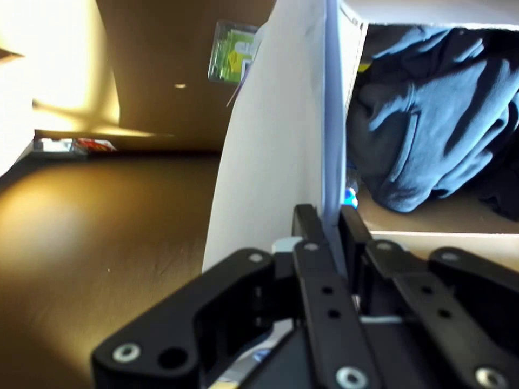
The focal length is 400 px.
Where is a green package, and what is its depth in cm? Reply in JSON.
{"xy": [235, 54], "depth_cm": 65.4}
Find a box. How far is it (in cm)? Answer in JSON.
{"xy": [476, 229], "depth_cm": 66.4}
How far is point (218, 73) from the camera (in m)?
0.671
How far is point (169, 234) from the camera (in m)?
0.613
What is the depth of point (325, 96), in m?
0.168
